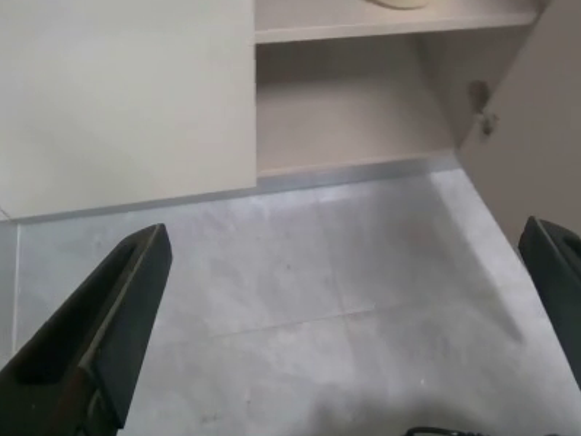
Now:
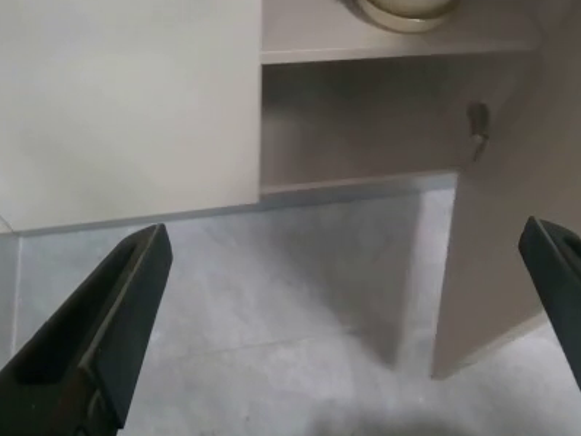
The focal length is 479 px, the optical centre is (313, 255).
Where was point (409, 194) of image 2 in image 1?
[410, 175]
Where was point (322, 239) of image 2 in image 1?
[322, 223]
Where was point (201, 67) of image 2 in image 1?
[193, 48]
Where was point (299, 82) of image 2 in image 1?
[295, 63]
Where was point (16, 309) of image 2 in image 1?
[17, 298]
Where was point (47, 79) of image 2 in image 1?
[36, 63]
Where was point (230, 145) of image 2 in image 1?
[226, 128]
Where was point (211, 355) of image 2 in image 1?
[212, 340]
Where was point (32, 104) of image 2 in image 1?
[22, 89]
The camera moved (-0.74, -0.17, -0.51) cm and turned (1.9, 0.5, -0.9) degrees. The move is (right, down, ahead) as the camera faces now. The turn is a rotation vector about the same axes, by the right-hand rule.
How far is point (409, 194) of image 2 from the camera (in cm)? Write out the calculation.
Match in image 1: (410, 175)
Lens distortion: small
With the camera's turn undone = (410, 175) rotated by (-1.9, -0.5, 0.9) degrees = (406, 193)
Disparity in x = 406 - 409 = -3 px, too small to triangulate
Depth by eye: about 100.6 cm
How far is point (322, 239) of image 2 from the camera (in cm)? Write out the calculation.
Match in image 1: (322, 223)
Lens distortion: small
With the camera's turn undone = (322, 223) rotated by (-1.9, -0.5, 0.9) degrees = (318, 239)
Disparity in x = 318 - 322 = -4 px, too small to triangulate
Depth by eye: about 92.7 cm
